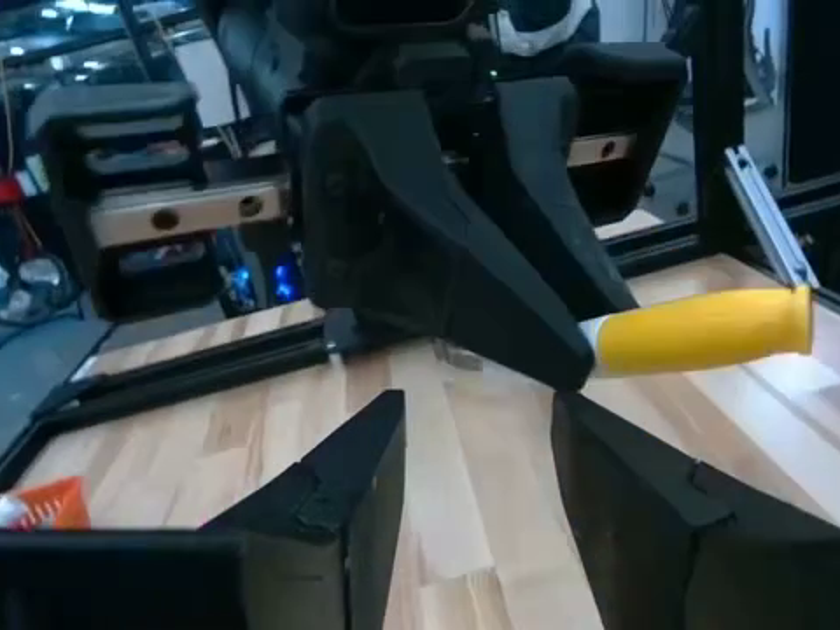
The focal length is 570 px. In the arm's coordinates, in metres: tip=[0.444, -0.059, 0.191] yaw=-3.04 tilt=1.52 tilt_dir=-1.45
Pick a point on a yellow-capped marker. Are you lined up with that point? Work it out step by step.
Yellow-capped marker: pixel (709, 331)
Spot straight below the gripper: below the image
Error right in the image ≈ 0.039 m
Error up in the image ≈ -0.014 m (measured in the arm's xy plane; from this camera angle, the point appears above the landing spot)
Image right, in the arm's axes = (cos(yaw), sin(yaw)) = (cos(-3.04), sin(-3.04)) = (-0.995, -0.101)
Image up, in the arm's axes = (-sin(yaw), cos(yaw)) = (0.101, -0.995)
Move = error right × image right + error up × image up = 0.039 × (-0.995, -0.101) + (-0.014) × (0.101, -0.995) = (-0.040, 0.010) m
New position = tip + move = (0.444, -0.059) + (-0.040, 0.010) = (0.404, -0.049) m
Distance to move = √((-0.040)² + 0.010²) = 0.041 m
Lined up (within 0.02 m)? 0.041 ≥ 0.02, so no
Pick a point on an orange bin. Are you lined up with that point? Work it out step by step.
Orange bin: pixel (55, 499)
Spot straight below the gripper: below the image
Error right in the image ≈ -0.318 m
Error up in the image ≈ 0.215 m
Image right, in the arm's axes = (cos(yaw), sin(yaw)) = (cos(-3.04), sin(-3.04)) = (-0.995, -0.101)
Image up, in the arm's axes = (-sin(yaw), cos(yaw)) = (0.101, -0.995)
Move = error right × image right + error up × image up = -0.318 × (-0.995, -0.101) + 0.215 × (0.101, -0.995) = (0.338, -0.182) m
New position = tip + move = (0.444, -0.059) + (0.338, -0.182) = (0.782, -0.241) m
Distance to move = √(0.338² + (-0.182)²) = 0.384 m
Lined up (within 0.02 m)? 0.384 ≥ 0.02, so no
